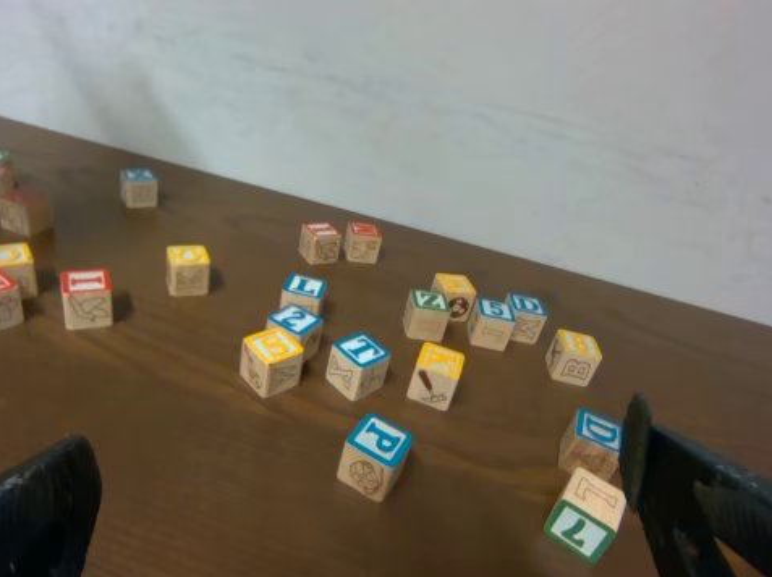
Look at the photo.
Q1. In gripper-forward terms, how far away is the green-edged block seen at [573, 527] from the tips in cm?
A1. approx. 13.4 centimetres

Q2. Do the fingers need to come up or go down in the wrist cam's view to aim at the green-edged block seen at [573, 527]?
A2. down

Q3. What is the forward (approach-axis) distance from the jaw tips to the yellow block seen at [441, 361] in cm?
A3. approx. 23.7 centimetres

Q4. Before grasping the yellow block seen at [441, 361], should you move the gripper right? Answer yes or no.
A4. yes

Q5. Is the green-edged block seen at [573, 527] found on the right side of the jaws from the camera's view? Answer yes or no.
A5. yes

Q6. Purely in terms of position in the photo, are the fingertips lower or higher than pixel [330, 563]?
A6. higher

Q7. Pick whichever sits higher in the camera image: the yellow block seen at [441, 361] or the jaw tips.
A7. the yellow block seen at [441, 361]

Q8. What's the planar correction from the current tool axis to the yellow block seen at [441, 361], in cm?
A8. 5.8 centimetres to the right, then 12.4 centimetres down

